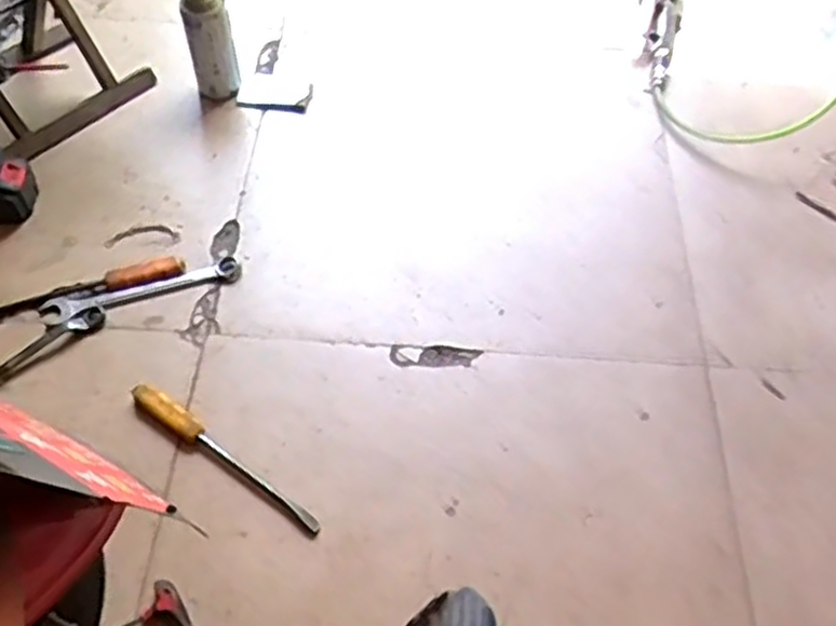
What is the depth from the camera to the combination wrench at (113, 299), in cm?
95.8
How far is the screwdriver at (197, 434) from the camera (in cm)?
82.4
